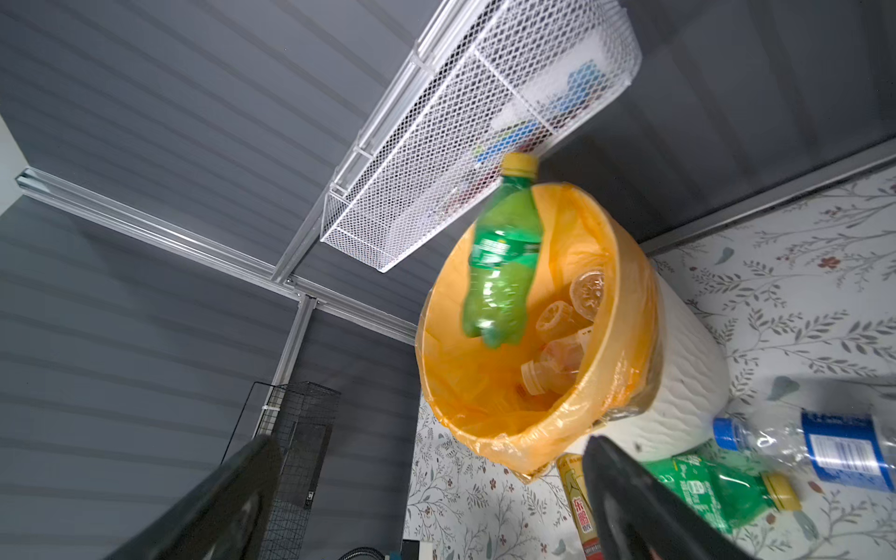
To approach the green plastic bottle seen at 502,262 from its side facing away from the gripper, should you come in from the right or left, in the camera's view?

right

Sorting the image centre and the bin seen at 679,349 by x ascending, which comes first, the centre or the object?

the centre

